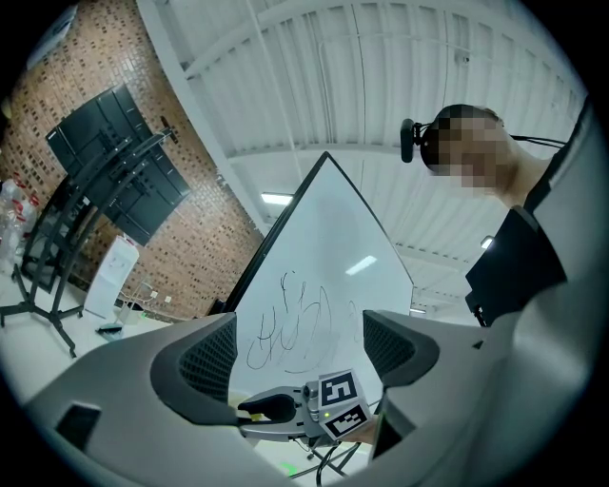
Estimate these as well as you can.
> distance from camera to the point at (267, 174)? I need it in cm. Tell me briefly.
Seen from the camera, the point at (267, 174) lies at a depth of 221.8cm.
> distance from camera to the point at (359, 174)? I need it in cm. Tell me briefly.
Seen from the camera, the point at (359, 174) lies at a depth of 167.5cm.
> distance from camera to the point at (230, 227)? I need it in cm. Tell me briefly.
Seen from the camera, the point at (230, 227) lies at a depth of 250.4cm.
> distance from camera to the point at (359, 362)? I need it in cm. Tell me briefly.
Seen from the camera, the point at (359, 362) lies at a depth of 43.0cm.
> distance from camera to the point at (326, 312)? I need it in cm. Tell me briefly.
Seen from the camera, the point at (326, 312) lies at a depth of 36.5cm.
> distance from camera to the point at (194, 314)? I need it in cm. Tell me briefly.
Seen from the camera, the point at (194, 314) lies at a depth of 206.5cm.
